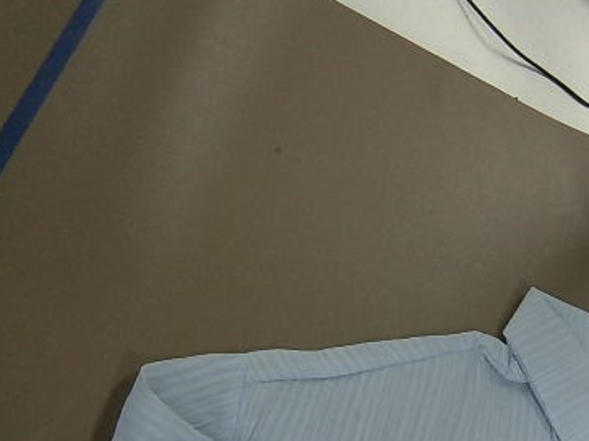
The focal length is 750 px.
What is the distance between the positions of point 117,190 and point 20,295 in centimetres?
7.0

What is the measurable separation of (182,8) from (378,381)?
23.4 cm

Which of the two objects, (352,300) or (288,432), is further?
(352,300)

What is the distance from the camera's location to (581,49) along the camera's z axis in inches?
27.28

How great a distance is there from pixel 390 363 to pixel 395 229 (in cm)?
7.9

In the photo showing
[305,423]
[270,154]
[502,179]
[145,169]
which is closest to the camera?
[305,423]

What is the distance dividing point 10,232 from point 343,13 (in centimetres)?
23.7

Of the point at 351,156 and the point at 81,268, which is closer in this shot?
the point at 81,268

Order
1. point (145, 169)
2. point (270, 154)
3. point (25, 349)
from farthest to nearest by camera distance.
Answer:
point (270, 154)
point (145, 169)
point (25, 349)

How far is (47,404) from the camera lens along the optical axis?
1.116 feet

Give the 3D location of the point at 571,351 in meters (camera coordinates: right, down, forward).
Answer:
(0.163, 0.077, 0.426)

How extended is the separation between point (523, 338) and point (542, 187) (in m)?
0.108

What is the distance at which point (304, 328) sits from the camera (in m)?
0.389

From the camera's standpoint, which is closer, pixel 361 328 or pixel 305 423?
pixel 305 423

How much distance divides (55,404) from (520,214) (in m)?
0.285

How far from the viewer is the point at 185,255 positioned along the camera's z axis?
0.386 m

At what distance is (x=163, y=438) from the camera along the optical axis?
34.5 cm

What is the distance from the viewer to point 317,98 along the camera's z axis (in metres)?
0.448

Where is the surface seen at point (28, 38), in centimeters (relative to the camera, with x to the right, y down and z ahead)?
(-13.3, -9.1, 40.7)

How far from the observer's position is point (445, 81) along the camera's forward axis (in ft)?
1.582

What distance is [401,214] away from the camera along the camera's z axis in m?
0.434

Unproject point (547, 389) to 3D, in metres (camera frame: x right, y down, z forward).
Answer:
(0.144, 0.096, 0.412)

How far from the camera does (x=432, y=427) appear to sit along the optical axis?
386 millimetres
